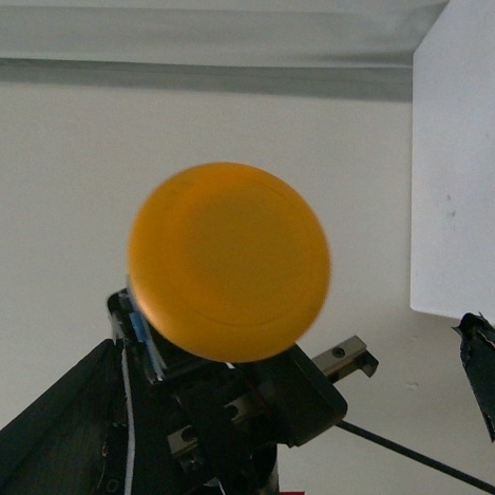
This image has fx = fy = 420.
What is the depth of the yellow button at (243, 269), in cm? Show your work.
Physical span ~ 3.8 cm
Endpoints: (136, 216), (320, 308)
Span in the image = sqrt((320 - 136)**2 + (308 - 216)**2) = 206 px
Distance from the camera = focal length * physical span / span in the image = 420 * 3.8 / 206 = 7.7 cm
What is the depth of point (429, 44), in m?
0.706
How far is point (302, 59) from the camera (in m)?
0.780
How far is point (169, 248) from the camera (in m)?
0.075
